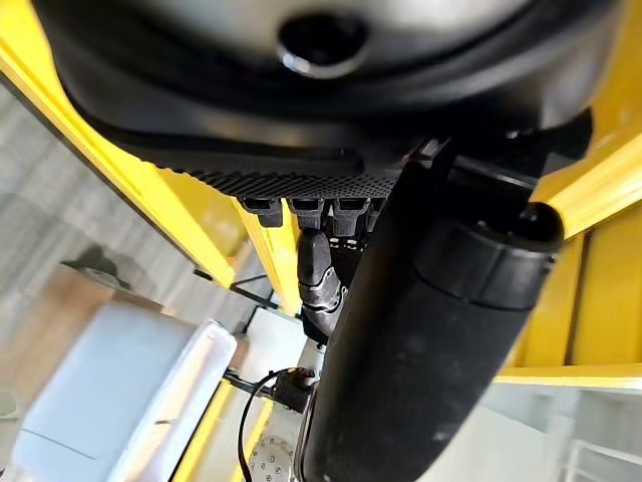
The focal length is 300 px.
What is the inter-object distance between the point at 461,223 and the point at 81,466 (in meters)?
1.04

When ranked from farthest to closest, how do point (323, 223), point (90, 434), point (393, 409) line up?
point (90, 434), point (323, 223), point (393, 409)

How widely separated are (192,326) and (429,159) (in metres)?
0.90

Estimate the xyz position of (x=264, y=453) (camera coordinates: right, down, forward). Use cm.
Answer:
(-7.7, 21.4, 33.0)

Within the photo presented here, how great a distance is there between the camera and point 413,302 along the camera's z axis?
0.232 feet

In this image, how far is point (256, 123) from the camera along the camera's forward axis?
5.7cm

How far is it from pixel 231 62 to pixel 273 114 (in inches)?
0.40

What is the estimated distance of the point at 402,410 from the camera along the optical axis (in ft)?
0.24

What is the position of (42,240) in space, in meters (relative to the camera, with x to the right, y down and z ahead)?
(-0.841, -0.042, 0.868)

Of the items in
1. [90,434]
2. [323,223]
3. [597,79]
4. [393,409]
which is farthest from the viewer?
[90,434]

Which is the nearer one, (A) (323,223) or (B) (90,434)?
(A) (323,223)

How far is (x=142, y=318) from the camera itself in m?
0.83

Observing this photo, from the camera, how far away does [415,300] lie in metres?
0.07

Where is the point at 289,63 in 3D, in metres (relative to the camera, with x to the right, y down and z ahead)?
(-0.008, -0.031, 0.049)

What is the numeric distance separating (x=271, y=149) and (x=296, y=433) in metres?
0.34

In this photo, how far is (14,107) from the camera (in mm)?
676

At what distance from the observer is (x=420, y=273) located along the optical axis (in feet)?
0.22

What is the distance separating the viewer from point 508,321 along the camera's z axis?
0.07m

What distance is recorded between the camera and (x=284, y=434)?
32.9cm

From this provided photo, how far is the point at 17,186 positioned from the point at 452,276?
3.564 ft

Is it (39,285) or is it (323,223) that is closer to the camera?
(323,223)

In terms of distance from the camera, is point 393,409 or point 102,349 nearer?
point 393,409
